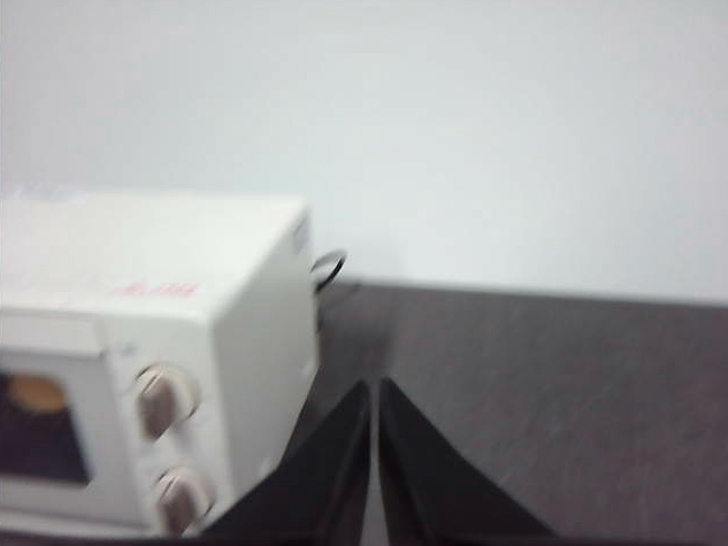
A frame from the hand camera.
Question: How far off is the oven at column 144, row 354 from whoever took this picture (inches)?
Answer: 11.2 in.

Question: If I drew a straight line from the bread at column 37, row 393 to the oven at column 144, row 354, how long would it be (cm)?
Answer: 11.5 cm.

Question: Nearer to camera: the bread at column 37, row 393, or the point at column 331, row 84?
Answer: The bread at column 37, row 393.

